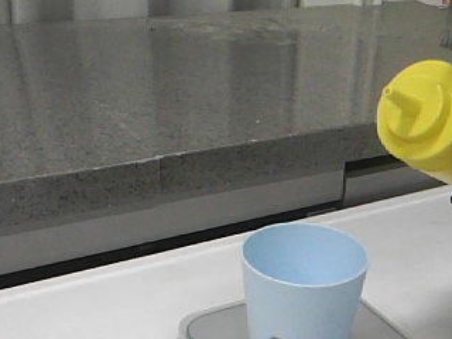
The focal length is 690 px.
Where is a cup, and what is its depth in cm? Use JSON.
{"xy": [304, 270], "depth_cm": 44.9}
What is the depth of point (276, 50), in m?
1.001
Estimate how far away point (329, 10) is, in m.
1.318
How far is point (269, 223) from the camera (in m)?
0.717
